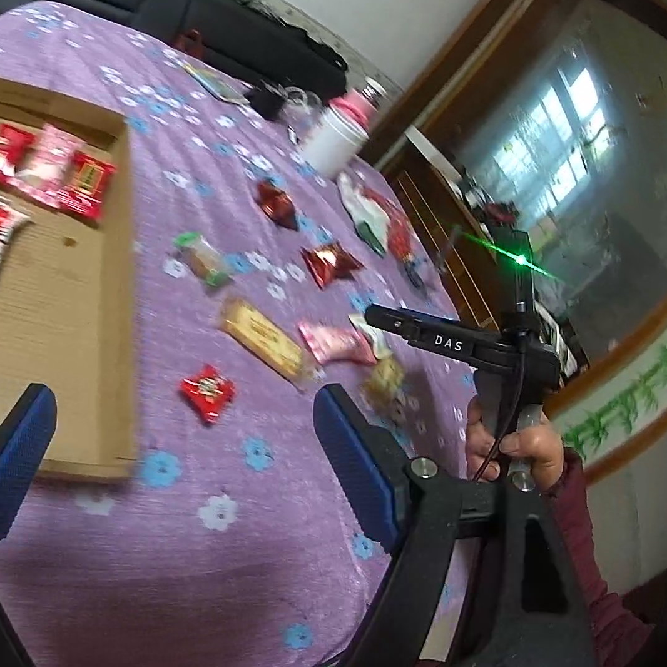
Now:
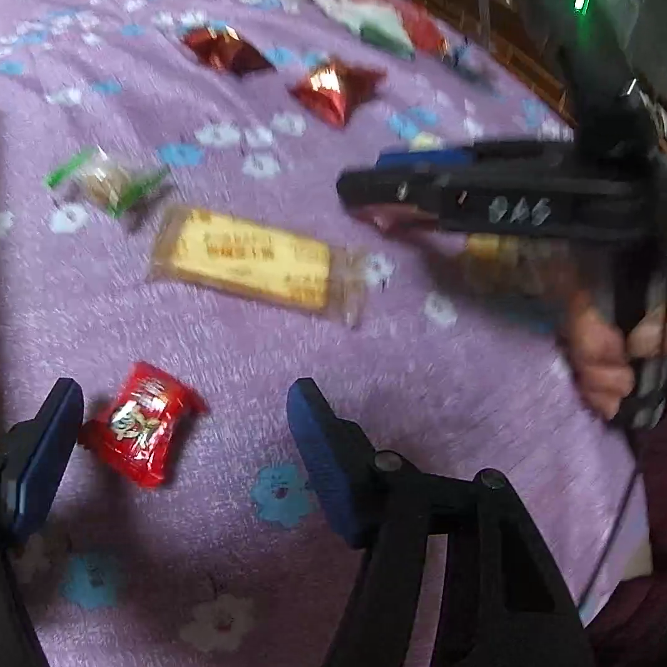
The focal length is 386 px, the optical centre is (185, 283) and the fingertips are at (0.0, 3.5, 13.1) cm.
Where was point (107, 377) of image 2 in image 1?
[187, 363]
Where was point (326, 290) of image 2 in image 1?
[297, 369]
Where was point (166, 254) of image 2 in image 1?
[231, 318]
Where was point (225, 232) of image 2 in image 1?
[259, 320]
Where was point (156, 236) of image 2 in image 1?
[222, 304]
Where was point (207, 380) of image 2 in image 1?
[234, 386]
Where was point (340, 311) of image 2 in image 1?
[298, 382]
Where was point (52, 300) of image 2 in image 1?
[162, 311]
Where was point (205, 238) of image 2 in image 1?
[250, 318]
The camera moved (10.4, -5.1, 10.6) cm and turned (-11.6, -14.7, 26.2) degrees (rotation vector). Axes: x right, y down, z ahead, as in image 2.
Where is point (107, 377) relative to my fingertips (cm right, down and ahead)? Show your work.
Same point in image 1: (187, 363)
Lens distortion: small
Corrected for the turn = (187, 363) rotated by (11.6, 14.7, -26.2) degrees = (303, 256)
Parallax in x = 303 - 107 = 196 px
Pixels from centre = 303 - 185 = 118 px
Depth = (focal length * move right - pixels from centre * move ahead) / parallax = (386 * 10.4 - 118 * 10.6) / 196 = (4014.4 - 1250.8) / 196 = 2763.6 / 196 = 14.1 cm
Right of the camera ~ -3.0 cm
Down from the camera ~ 3.6 cm
From the fingertips = (right, down, depth) - fingertips = (-3.0, 3.6, 14.1) - (0.0, 3.5, 13.1) = (-3.0, 0.1, 1.0) cm
Between the fingers? maybe
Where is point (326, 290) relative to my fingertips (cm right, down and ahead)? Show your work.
Same point in image 1: (297, 369)
Lens distortion: small
Corrected for the turn = (297, 369) rotated by (11.6, 14.7, -26.2) degrees = (423, 209)
Parallax in x = 423 - 326 = 97 px
Pixels from centre = 423 - 185 = 238 px
Depth = (focal length * move right - pixels from centre * move ahead) / parallax = (386 * 10.4 - 238 * 10.6) / 97 = (4014.4 - 2522.8) / 97 = 1491.6 / 97 = 15.4 cm
Right of the camera ~ 5.9 cm
Down from the camera ~ 0.3 cm
From the fingertips = (right, down, depth) - fingertips = (5.9, 0.3, 15.4) - (0.0, 3.5, 13.1) = (5.9, -3.2, 2.3) cm
Between the fingers? no
